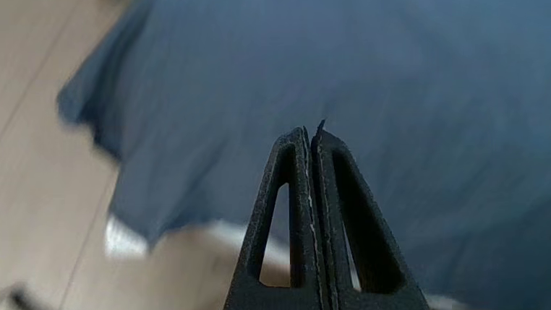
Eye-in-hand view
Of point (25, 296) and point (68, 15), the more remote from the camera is point (68, 15).
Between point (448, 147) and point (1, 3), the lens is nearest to point (448, 147).
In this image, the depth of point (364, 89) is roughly 303 millimeters.
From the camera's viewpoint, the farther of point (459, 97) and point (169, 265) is point (169, 265).
